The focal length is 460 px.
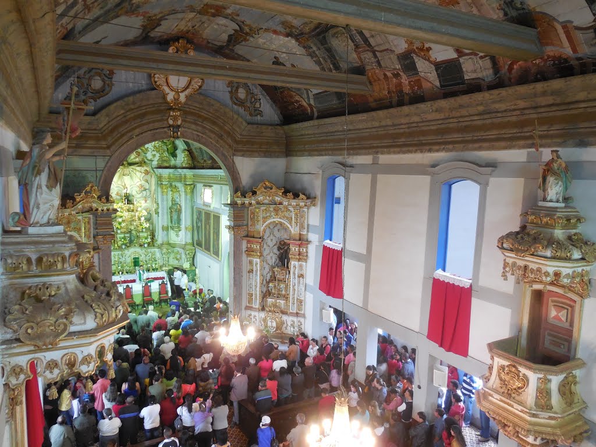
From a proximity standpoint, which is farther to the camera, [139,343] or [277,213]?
[277,213]

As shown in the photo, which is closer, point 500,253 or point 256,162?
point 500,253

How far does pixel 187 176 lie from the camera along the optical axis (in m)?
18.1

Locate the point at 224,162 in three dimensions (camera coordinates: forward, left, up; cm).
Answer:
(1273, 203, 169)

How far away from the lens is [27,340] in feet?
11.3

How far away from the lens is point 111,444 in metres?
6.67

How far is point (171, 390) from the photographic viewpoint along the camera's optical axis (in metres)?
8.01

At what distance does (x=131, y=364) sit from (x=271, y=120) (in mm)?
7568

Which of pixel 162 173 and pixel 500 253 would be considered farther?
pixel 162 173

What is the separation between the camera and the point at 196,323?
12.0m

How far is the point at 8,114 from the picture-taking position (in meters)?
4.75

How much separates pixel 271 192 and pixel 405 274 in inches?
186

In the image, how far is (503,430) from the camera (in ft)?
19.7

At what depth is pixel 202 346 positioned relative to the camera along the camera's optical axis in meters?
10.6

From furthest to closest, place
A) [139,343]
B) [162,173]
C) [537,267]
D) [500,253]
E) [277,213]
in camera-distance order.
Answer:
[162,173] → [277,213] → [139,343] → [500,253] → [537,267]

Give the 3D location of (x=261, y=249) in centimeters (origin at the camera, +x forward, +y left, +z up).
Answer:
(1299, 105, -73)

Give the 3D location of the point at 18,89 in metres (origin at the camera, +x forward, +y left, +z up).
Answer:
(5.15, 3.14, 1.51)

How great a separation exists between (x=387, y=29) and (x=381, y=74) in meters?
4.04

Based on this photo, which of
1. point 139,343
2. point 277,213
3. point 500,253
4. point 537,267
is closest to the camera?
point 537,267

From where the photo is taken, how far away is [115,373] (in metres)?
8.86

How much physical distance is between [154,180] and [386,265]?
11812mm

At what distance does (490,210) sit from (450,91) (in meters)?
2.20

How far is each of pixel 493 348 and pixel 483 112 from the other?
12.1 feet
